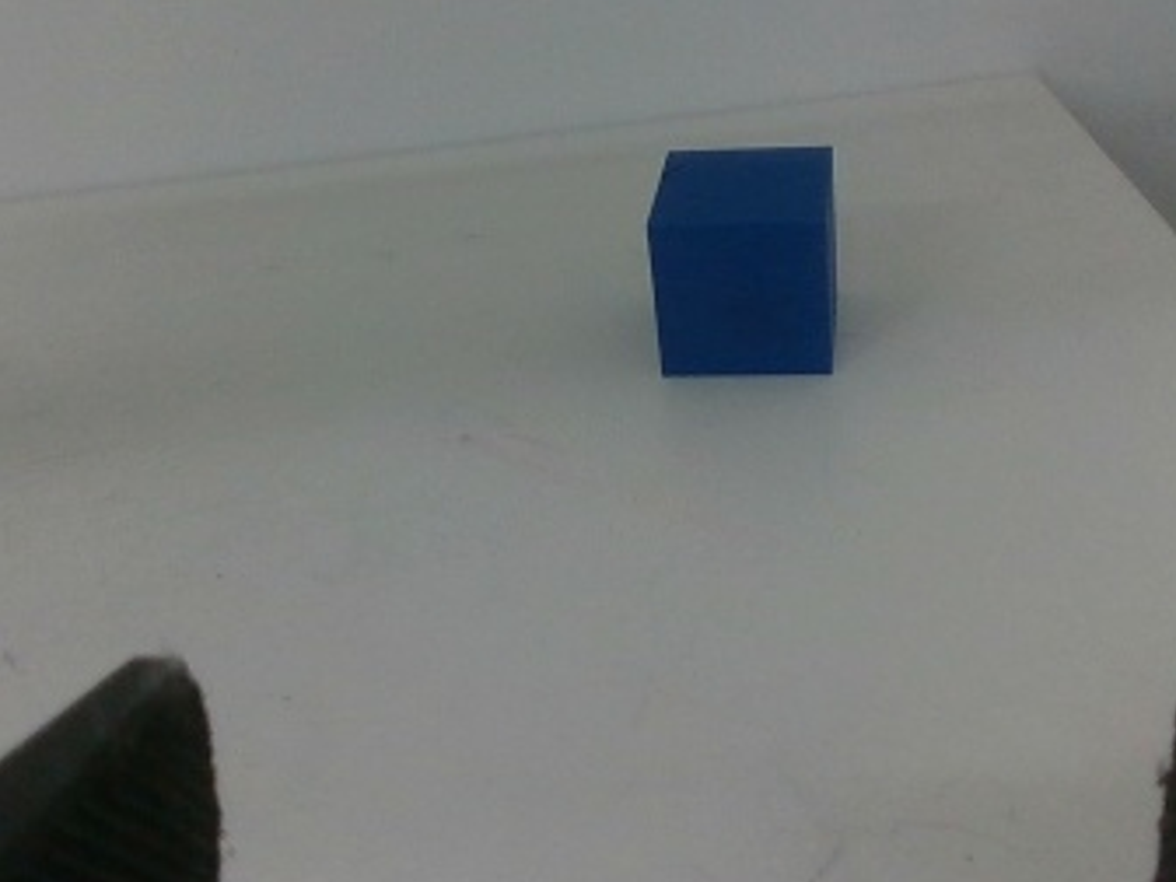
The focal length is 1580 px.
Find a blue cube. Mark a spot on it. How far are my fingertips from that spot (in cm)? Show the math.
Where the fingertips would meet: pixel (683, 778), depth ≈ 11.9 cm
Blue cube: pixel (743, 260), depth ≈ 43.2 cm
Forward = object depth - fingertip depth = 43.2 - 11.9 = 31.3 cm
Right of the fingertips ≈ 3.6 cm
Down from the fingertips ≈ -5.7 cm
Straight-line distance = sqrt(forward^2 + right^2 + down^2) = sqrt(31.3^2 + 3.6^2 + (-5.7)^2) = 32.0 cm
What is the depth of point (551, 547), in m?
0.394
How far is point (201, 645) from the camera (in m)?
0.376
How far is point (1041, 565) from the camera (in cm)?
36.6
